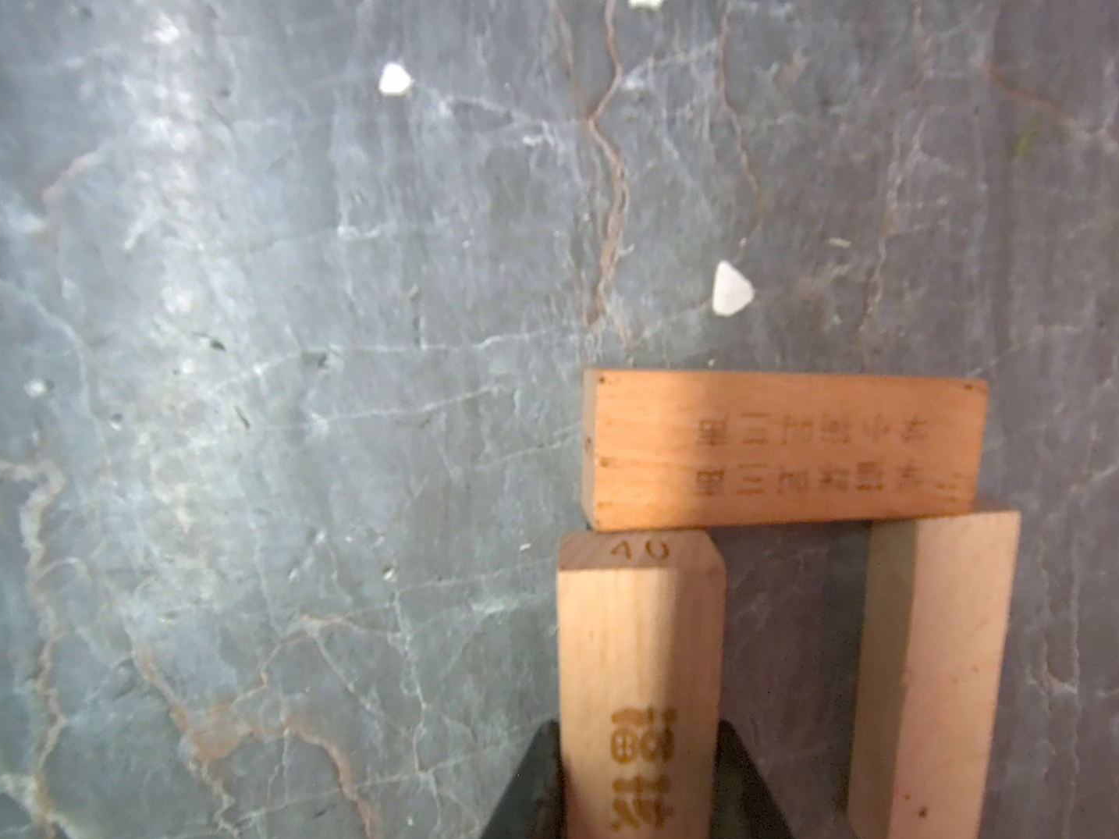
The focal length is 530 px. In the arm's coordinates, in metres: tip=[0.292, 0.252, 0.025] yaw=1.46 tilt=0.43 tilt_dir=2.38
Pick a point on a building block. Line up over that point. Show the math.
Building block: at (637, 640)
Where the gripper would land: (632, 759)
Offset right in the image ≈ -0.003 m
Offset up in the image ≈ 0.028 m
Image right, in the arm's axes = (cos(yaw), sin(yaw)) = (cos(1.46), sin(1.46)) = (0.111, 0.994)
Image up, in the arm's axes = (-sin(yaw), cos(yaw)) = (-0.994, 0.111)
Move = offset right × image right + offset up × image up = -0.003 × (0.111, 0.994) + 0.028 × (-0.994, 0.111) = (-0.028, 0.000) m
Goal = tip + move = (0.292, 0.252) + (-0.028, 0.000) = (0.264, 0.252) m
Length of the move = √((-0.028)² + 0.000²) = 0.028 m
Already lined up (within 0.02 m)? 0.028 ≥ 0.02, so no
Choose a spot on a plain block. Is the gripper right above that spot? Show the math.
Plain block: at (928, 689)
Where the gripper would land: (632, 759)
Offset right in the image ≈ 0.064 m
Offset up in the image ≈ 0.005 m
Image right, in the arm's axes = (cos(yaw), sin(yaw)) = (cos(1.46), sin(1.46)) = (0.111, 0.994)
Image up, in the arm's axes = (-sin(yaw), cos(yaw)) = (-0.994, 0.111)
Move = offset right × image right + offset up × image up = 0.064 × (0.111, 0.994) + 0.005 × (-0.994, 0.111) = (0.002, 0.064) m
Goal = tip + move = (0.292, 0.252) + (0.002, 0.064) = (0.294, 0.316) m
Length of the move = √(0.002² + 0.064²) = 0.064 m
Lined up (within 0.02 m)? 0.064 ≥ 0.02, so no
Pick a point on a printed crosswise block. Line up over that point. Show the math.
Printed crosswise block: at (780, 446)
Where the gripper would land: (632, 759)
Offset right in the image ≈ 0.026 m
Offset up in the image ≈ 0.053 m
Image right, in the arm's axes = (cos(yaw), sin(yaw)) = (cos(1.46), sin(1.46)) = (0.111, 0.994)
Image up, in the arm's axes = (-sin(yaw), cos(yaw)) = (-0.994, 0.111)
Move = offset right × image right + offset up × image up = 0.026 × (0.111, 0.994) + 0.053 × (-0.994, 0.111) = (-0.050, 0.032) m
Goal = tip + move = (0.292, 0.252) + (-0.050, 0.032) = (0.242, 0.284) m
Length of the move = √((-0.050)² + 0.032²) = 0.059 m
Already lined up (within 0.02 m)? 0.059 ≥ 0.02, so no
